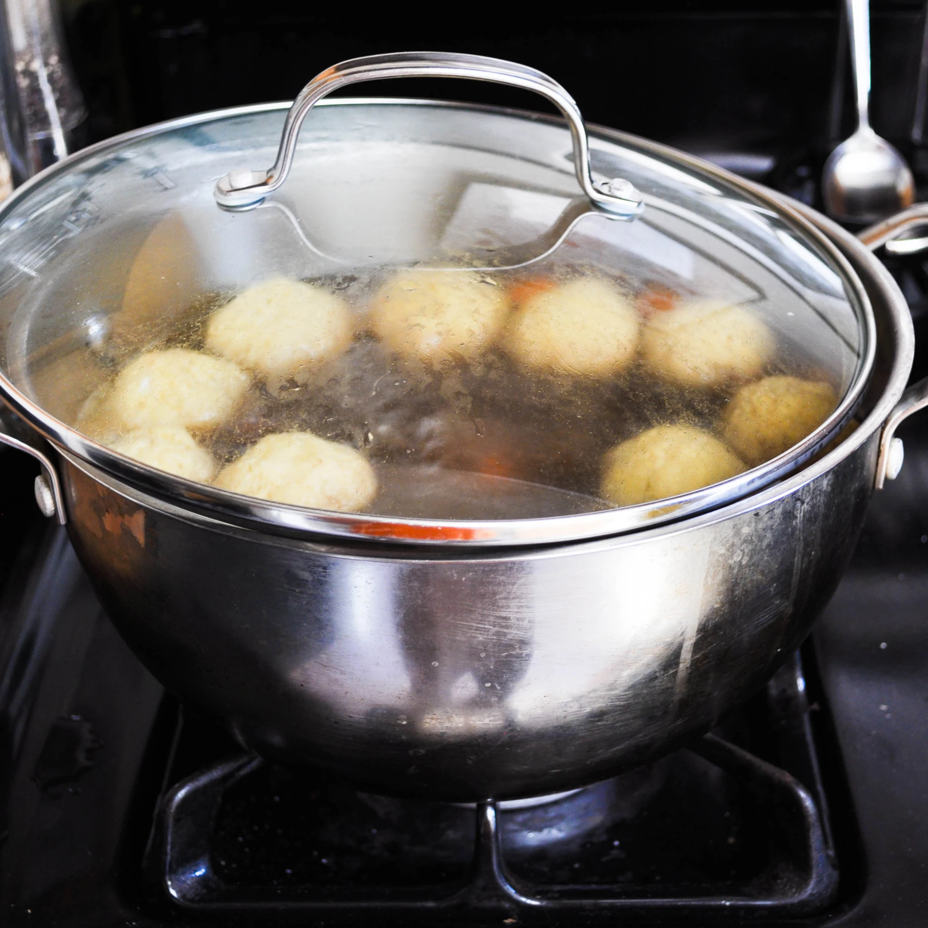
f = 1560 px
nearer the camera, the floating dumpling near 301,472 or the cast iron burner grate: floating dumpling
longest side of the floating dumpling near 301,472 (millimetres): 44
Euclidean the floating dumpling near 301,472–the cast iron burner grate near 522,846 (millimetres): 183
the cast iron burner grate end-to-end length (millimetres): 238
